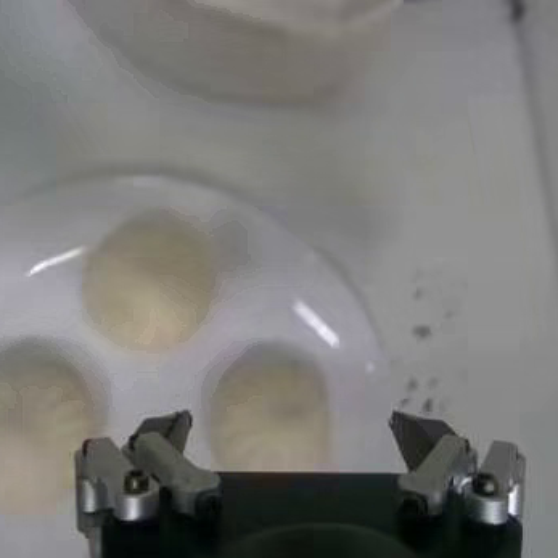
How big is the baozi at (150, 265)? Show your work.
Actual span ≈ 9.0 cm
Opposite edges: (150, 209), (150, 351)
Span in the image = 351 − 209 = 142 px
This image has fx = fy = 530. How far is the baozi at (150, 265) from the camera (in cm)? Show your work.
Distance from the camera = focal length × actual span / span in the image = 530 × 9.0 / 142 = 33.6 cm
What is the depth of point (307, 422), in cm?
35.1
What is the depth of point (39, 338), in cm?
31.1
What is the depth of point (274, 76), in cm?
40.3
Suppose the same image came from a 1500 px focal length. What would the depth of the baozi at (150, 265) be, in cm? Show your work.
Distance from the camera = focal length × actual span / span in the image = 1500 × 9.0 / 142 = 95.1 cm
